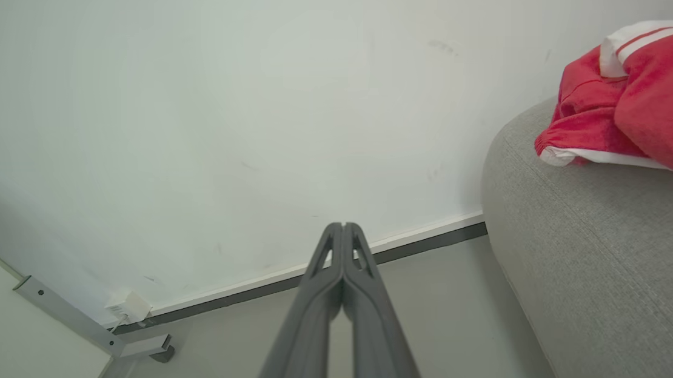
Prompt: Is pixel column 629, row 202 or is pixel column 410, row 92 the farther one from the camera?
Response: pixel column 410, row 92

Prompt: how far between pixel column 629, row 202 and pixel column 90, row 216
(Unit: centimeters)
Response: 98.4

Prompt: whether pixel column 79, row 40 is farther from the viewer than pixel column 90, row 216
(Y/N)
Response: N

